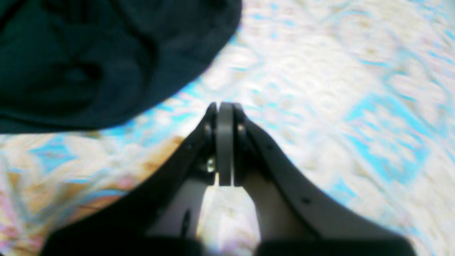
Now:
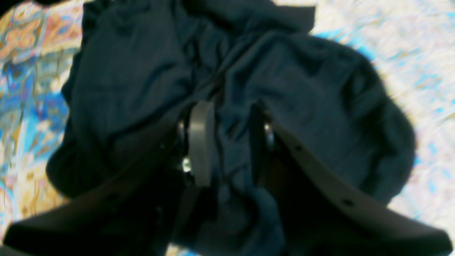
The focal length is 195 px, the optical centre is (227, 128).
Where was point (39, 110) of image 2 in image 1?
out of view
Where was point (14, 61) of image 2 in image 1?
out of view
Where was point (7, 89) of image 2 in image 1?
out of view
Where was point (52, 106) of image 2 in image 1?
out of view
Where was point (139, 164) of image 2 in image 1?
on the gripper
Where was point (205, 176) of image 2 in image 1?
on the gripper
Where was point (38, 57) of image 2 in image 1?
out of view
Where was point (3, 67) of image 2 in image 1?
out of view
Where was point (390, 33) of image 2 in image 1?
out of view
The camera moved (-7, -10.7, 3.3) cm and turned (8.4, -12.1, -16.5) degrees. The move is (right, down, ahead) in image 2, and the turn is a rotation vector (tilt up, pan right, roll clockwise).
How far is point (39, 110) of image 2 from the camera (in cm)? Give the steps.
Same point in image 1: out of view, so can't triangulate
Depth: about 21.0 cm
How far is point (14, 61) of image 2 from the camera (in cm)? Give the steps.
Same point in image 1: out of view, so can't triangulate
Depth: about 23.7 cm
